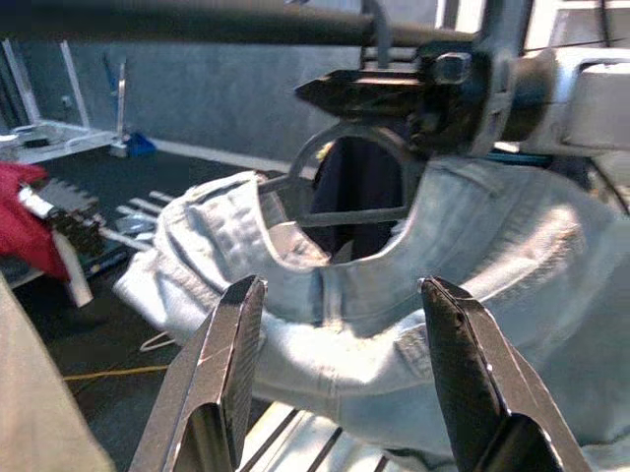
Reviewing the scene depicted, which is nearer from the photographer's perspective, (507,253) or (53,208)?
(507,253)

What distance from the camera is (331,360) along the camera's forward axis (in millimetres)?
255

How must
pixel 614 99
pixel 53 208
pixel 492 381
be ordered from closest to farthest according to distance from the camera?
pixel 492 381, pixel 614 99, pixel 53 208

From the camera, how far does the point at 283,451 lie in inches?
36.71

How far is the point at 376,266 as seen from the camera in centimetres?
27.1

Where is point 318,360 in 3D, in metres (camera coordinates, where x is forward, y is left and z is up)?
(0.255, 0.000, -0.081)

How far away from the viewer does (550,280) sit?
242 mm

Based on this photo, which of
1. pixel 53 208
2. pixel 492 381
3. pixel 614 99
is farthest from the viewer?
pixel 53 208

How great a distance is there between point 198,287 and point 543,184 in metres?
0.238

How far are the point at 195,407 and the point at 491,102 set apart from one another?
0.221 meters

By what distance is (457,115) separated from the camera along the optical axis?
0.231m

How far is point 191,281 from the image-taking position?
0.900 ft

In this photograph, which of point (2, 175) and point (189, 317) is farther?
point (2, 175)

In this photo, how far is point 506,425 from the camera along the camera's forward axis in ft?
0.219

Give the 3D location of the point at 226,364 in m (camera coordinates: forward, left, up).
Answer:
(0.074, 0.017, -0.024)

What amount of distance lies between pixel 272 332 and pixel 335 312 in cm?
4.7

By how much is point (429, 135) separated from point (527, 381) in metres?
0.194

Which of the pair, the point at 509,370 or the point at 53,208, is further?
the point at 53,208

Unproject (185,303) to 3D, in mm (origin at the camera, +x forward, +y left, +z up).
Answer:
(273, 91, -47)

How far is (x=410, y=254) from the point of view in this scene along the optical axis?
26.5 cm

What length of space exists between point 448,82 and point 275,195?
0.515 feet

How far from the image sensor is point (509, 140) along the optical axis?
253 mm
